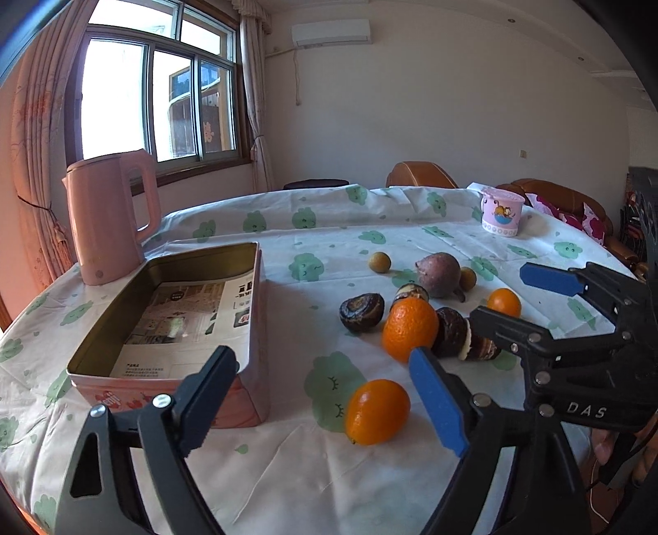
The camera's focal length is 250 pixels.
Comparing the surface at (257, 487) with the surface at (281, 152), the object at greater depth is the surface at (281, 152).
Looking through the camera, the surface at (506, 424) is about 5.2 centimeters away.
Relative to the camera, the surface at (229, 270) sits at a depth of 29.4 centimeters.
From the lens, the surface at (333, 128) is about 219.5 centimeters away.
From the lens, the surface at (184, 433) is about 5.7 centimeters away.
